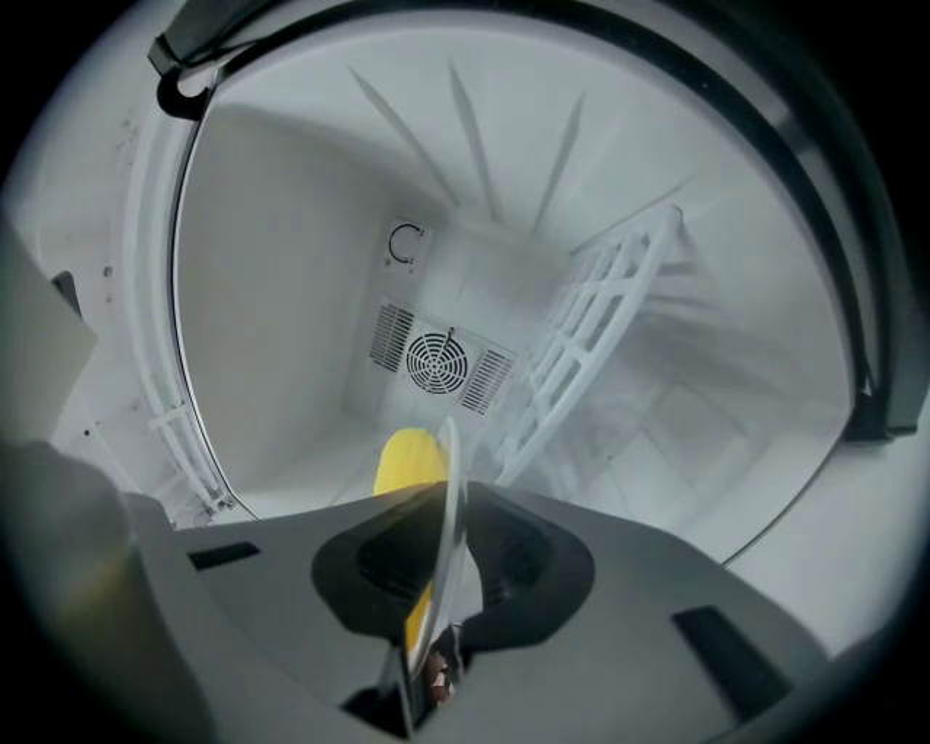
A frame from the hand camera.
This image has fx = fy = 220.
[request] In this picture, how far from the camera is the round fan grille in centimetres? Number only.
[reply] 27.4
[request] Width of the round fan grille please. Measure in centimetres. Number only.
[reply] 8.2
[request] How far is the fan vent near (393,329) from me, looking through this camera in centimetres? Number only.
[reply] 27.5
